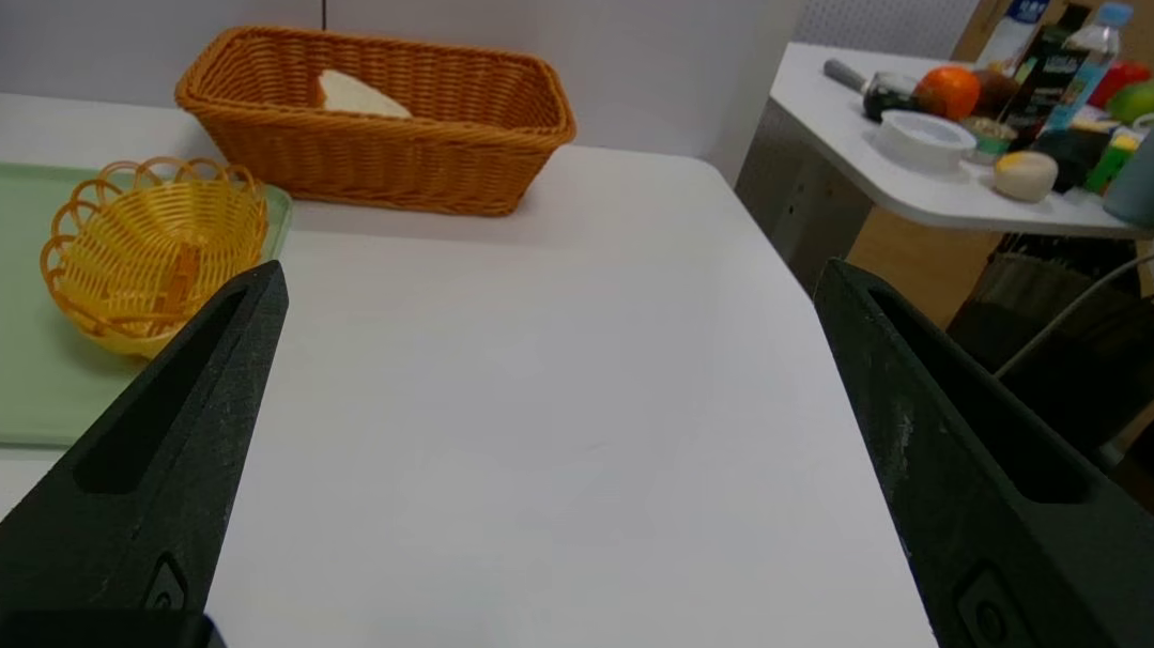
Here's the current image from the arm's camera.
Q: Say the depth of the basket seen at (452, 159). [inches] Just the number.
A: 20.1
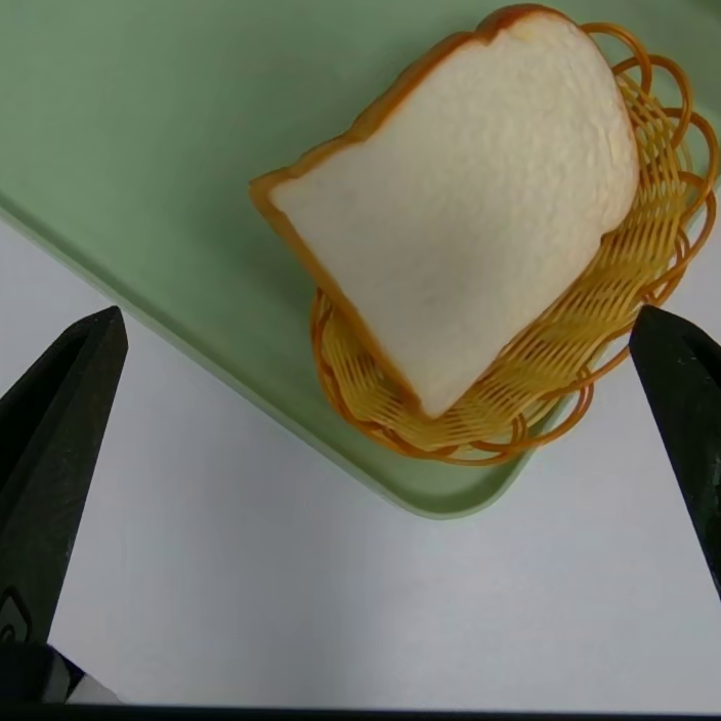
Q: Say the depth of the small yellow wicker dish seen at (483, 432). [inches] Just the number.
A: 9.7
